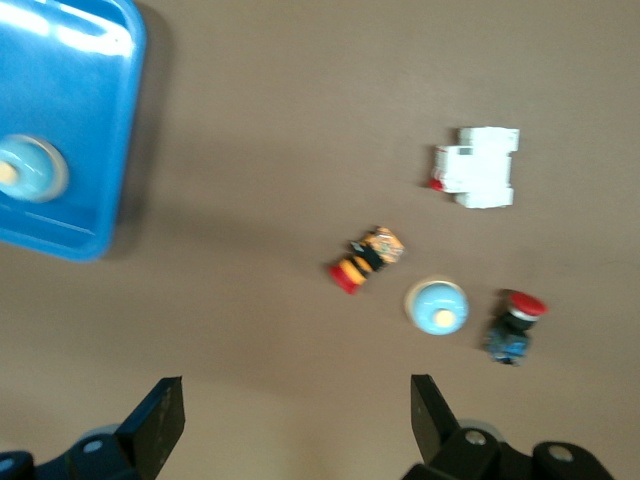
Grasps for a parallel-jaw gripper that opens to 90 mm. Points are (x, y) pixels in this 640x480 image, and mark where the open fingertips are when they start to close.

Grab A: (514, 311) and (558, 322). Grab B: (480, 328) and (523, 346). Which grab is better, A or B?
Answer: B

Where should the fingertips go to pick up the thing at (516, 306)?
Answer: [[477, 323], [536, 328]]

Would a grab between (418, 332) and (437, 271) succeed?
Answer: Yes

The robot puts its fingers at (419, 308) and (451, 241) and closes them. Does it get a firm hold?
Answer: No

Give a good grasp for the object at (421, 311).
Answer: [[404, 321], [467, 285]]

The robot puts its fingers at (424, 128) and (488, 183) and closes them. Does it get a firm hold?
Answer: No

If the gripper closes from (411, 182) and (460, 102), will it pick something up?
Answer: No

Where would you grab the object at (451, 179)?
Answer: [[453, 206], [484, 120]]

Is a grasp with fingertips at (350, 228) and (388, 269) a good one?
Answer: Yes

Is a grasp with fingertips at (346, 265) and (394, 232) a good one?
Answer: No

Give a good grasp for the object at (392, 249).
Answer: [[347, 233], [380, 273]]

